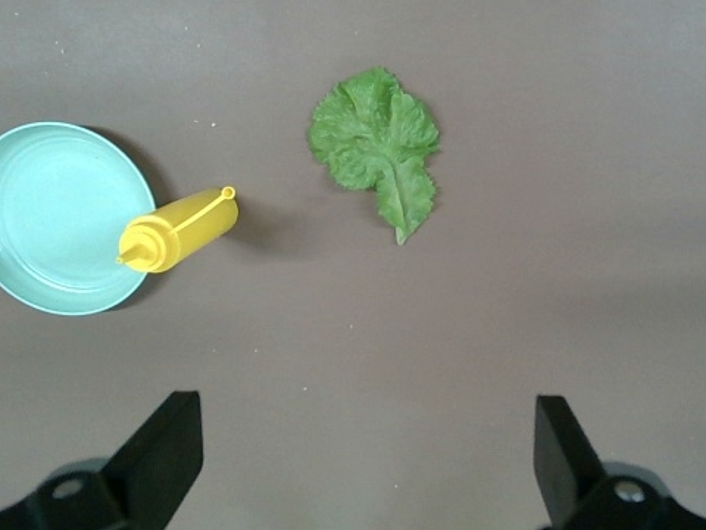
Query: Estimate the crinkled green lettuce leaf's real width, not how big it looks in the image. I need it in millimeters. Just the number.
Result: 144
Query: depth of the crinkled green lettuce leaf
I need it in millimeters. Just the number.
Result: 549
